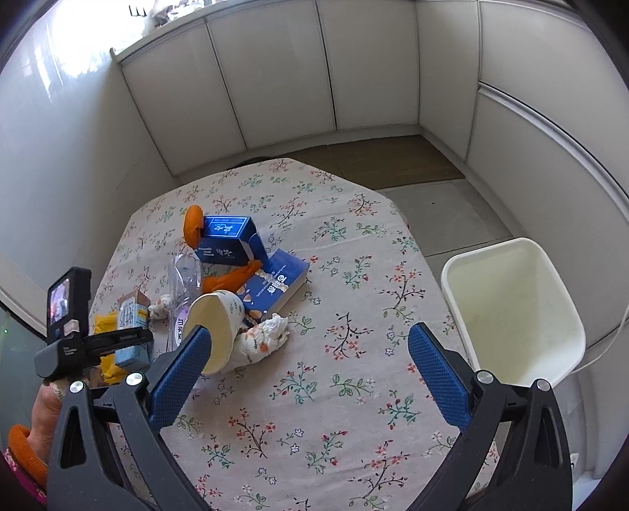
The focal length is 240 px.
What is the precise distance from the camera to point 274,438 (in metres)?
0.196

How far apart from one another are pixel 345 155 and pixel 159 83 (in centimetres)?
85.5

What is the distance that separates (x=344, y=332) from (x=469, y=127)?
31.23 inches

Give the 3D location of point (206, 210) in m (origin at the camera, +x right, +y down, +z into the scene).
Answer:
(-0.193, -0.094, 0.424)

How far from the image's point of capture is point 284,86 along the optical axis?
0.760 metres

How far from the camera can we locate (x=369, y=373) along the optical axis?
0.740 ft

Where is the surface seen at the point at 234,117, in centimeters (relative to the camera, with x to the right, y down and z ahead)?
(-30.5, -58.3, 83.2)

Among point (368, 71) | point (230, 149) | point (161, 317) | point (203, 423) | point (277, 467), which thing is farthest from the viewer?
point (230, 149)

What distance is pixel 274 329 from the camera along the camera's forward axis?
0.249 meters

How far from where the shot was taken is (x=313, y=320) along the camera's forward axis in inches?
10.79

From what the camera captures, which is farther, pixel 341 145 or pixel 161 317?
pixel 341 145

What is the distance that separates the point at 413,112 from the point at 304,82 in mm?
509

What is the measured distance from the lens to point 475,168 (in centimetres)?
64.5

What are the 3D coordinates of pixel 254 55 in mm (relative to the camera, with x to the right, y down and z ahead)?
(-202, -754, 636)

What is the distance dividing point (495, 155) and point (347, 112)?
2.040 ft

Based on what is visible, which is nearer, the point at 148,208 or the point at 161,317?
the point at 161,317

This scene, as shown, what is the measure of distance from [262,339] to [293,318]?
5.1 centimetres

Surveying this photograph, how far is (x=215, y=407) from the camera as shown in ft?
0.733

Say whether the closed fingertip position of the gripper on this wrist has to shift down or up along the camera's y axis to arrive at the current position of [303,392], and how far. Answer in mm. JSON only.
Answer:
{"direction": "down", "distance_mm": 100}

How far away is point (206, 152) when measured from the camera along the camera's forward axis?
3.072ft

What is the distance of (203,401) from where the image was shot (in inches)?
8.97

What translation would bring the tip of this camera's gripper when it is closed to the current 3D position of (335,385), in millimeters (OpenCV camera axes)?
(26, 91, 95)

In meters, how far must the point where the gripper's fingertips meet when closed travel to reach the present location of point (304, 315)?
0.152

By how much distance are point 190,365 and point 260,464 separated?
19.1 centimetres

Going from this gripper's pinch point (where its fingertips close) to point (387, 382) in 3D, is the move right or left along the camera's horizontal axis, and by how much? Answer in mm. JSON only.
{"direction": "right", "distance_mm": 78}

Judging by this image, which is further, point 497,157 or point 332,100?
point 332,100

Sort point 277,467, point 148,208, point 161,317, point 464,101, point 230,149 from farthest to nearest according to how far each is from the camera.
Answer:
point 230,149, point 464,101, point 148,208, point 161,317, point 277,467
